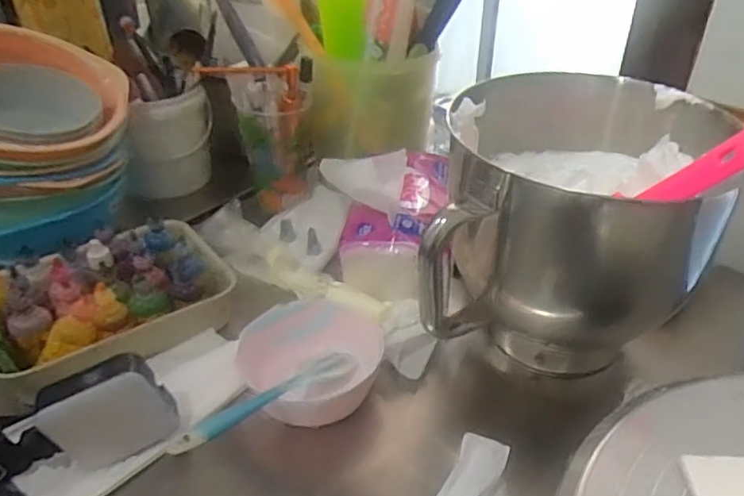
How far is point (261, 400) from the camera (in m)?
0.423
